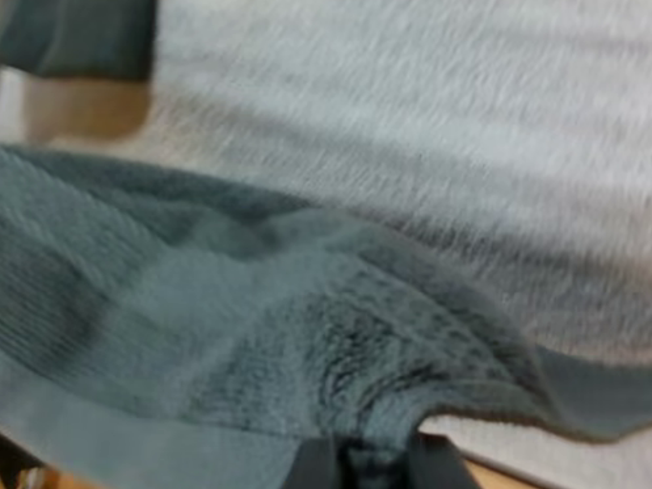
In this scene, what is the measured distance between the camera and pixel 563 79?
1.281 feet

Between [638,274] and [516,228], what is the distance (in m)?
0.063

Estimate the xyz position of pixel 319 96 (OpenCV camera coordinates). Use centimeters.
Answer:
(-0.4, -8.7, 47.6)

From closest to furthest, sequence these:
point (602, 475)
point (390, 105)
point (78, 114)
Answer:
point (602, 475) < point (390, 105) < point (78, 114)

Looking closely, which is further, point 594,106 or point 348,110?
point 348,110

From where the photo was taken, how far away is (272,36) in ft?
1.639

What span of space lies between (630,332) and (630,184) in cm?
6.8

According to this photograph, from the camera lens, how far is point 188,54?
54.0 centimetres

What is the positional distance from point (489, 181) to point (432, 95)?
0.195ft

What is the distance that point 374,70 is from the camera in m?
0.454

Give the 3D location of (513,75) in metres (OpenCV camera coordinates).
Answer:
(0.094, -0.085, 0.405)

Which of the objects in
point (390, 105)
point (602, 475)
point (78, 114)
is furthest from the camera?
point (78, 114)

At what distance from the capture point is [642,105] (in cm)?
36.8

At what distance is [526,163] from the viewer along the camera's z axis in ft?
1.305

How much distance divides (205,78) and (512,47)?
212mm

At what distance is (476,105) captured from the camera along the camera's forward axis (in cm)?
41.6

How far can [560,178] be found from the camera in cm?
38.7

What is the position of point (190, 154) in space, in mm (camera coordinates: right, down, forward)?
(-89, -60, 532)

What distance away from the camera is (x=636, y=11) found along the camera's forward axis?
37.2 cm

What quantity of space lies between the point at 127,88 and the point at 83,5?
6.0cm

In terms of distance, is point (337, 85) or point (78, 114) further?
point (78, 114)

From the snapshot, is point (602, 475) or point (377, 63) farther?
point (377, 63)

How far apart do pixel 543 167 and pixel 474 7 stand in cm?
9.4
